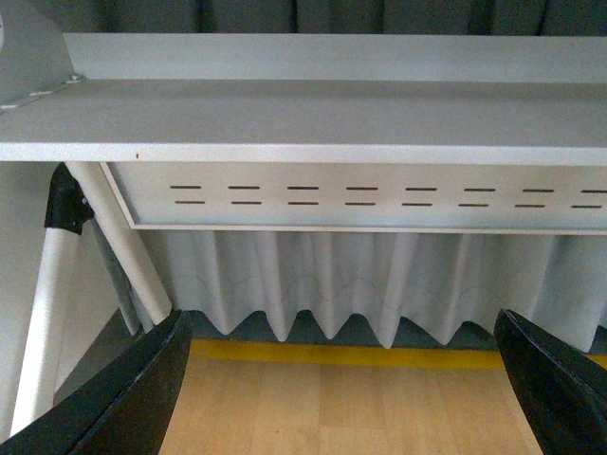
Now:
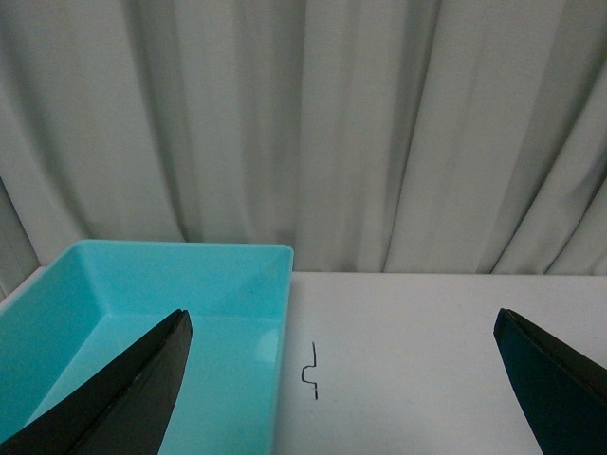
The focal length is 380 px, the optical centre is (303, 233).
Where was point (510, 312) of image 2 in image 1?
on the gripper
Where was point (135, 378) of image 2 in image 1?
on the gripper
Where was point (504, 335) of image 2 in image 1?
on the gripper
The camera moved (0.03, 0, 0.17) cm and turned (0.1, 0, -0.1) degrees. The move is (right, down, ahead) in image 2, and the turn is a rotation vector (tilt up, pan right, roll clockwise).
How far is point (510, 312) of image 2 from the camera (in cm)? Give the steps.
In image 1: it moves with the camera, so can't triangulate
Depth by eye ~ 9.7 cm
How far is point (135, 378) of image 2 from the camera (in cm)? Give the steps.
In image 1: it moves with the camera, so can't triangulate
Depth by eye ~ 7.2 cm
